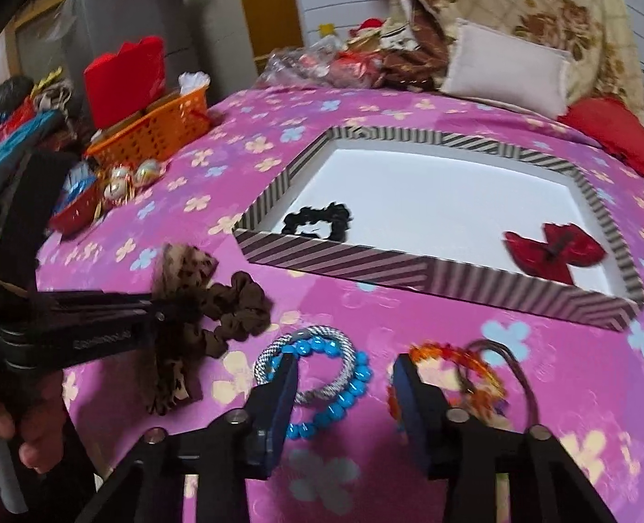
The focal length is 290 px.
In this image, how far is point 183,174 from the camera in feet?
1.441

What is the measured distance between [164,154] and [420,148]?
0.539 m

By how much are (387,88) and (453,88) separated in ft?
0.752

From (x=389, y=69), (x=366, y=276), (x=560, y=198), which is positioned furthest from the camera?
(x=389, y=69)

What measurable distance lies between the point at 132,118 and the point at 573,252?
73.1cm

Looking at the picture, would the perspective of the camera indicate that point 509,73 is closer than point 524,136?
No

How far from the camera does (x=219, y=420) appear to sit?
2.79 inches

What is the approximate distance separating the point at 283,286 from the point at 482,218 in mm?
190

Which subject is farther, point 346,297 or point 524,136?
point 524,136

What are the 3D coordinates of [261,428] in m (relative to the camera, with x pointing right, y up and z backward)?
(-0.018, -0.048, -0.071)

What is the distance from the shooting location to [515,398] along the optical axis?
123mm

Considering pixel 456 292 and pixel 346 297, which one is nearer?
pixel 456 292

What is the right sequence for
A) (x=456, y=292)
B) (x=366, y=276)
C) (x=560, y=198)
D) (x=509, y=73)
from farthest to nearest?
(x=509, y=73) > (x=560, y=198) > (x=366, y=276) > (x=456, y=292)

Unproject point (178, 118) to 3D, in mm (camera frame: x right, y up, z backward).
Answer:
(-329, 333, -534)

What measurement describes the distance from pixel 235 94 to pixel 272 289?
0.891m

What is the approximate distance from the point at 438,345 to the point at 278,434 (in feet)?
0.377

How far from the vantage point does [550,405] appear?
0.368 ft

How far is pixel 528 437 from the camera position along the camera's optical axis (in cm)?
5.3

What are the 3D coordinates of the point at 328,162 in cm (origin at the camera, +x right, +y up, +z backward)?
(0.6, 12.7, -35.1)

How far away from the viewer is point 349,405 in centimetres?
13.9

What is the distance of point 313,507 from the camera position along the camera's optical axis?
0.104 meters

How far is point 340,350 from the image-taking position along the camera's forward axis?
0.162 metres

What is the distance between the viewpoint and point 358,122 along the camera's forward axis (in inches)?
16.87
